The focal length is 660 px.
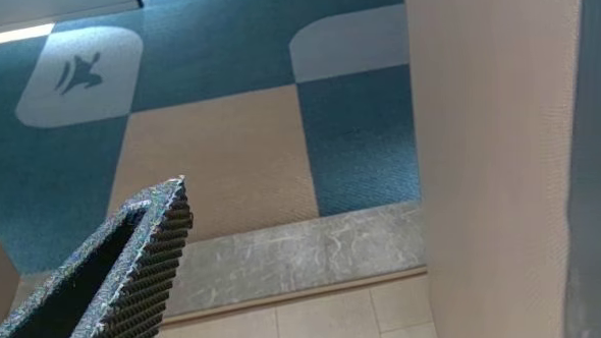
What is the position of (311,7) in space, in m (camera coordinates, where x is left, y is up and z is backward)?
(-0.047, 0.589, -2.515)

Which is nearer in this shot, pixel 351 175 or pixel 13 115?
pixel 351 175

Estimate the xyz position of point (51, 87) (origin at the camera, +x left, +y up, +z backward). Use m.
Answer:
(0.837, 0.270, -2.394)

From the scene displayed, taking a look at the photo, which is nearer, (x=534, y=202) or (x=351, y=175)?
(x=534, y=202)

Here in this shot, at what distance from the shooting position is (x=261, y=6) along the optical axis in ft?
8.524

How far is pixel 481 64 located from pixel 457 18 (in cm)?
8.4

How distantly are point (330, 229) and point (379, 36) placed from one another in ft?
3.113

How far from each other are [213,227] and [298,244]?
23.2 centimetres

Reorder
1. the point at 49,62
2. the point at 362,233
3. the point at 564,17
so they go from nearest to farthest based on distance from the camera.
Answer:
the point at 564,17, the point at 362,233, the point at 49,62

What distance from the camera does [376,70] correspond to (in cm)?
205.6

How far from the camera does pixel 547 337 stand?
13.66 inches

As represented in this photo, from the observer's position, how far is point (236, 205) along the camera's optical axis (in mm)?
1654

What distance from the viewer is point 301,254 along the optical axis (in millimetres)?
1459

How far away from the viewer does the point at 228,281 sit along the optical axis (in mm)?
1437

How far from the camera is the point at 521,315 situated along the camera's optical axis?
41.1cm

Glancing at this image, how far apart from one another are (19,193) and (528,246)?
174.9 cm

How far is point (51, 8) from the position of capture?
280.8cm

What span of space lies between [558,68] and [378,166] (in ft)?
4.610

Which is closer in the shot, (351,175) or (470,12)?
(470,12)

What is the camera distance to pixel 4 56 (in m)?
2.691

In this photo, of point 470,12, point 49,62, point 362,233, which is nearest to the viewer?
point 470,12

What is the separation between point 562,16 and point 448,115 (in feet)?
1.294

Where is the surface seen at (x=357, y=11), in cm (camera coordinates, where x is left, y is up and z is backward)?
(-20.7, 55.7, -241.3)
